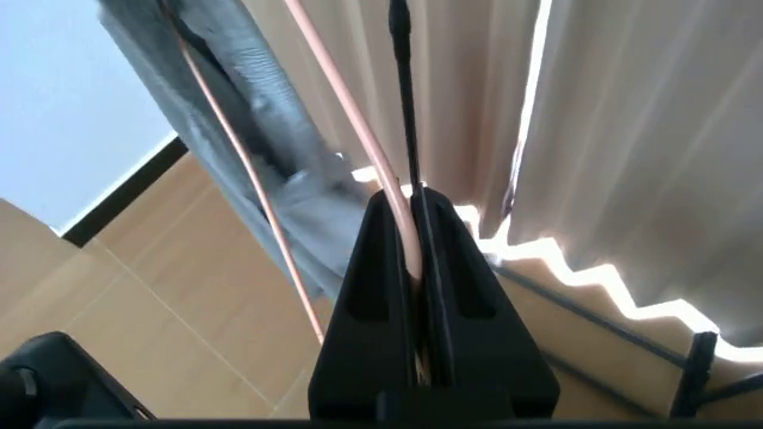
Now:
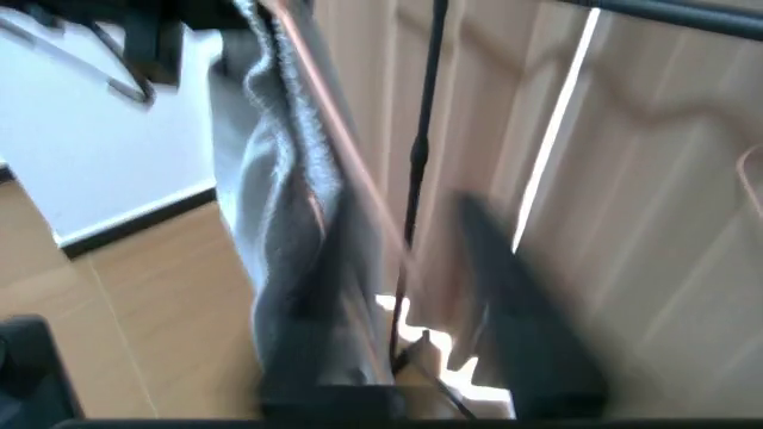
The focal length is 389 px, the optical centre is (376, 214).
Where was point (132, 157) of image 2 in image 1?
[88, 125]
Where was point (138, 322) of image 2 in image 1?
[169, 284]
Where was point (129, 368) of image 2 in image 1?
[179, 327]
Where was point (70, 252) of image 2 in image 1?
[75, 238]
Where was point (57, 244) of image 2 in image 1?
[59, 236]
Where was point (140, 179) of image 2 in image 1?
[107, 146]
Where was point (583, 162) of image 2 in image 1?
out of view
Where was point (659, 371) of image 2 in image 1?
[700, 187]
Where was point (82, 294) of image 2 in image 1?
[106, 275]
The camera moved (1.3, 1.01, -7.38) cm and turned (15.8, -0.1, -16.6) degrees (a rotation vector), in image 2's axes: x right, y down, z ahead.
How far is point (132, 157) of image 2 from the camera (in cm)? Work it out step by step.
Same point in image 1: (88, 125)
Lens distortion: small
Without the rotation = (88, 125) rotated by (-15.8, 0.1, 16.6) degrees = (124, 158)
Disparity in x = 124 − 132 = -8 px, too small to triangulate
Depth ≈ 158.8 cm
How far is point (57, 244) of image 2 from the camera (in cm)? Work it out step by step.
Same point in image 1: (59, 236)
Lens distortion: small
Without the rotation = (59, 236) rotated by (-15.8, 0.1, 16.6) degrees = (45, 250)
Disparity in x = 45 − 57 = -12 px
Pixels from centre = 45 − 376 = -331 px
Depth = (focal length × move right − pixels from centre × move ahead) ÷ disparity = (389 × 1.3 − (-331) × (-7.38)) ÷ (-12) = (505.7 − 2442.78) ÷ (-12) = -1937.08 ÷ (-12) = 161.4 cm
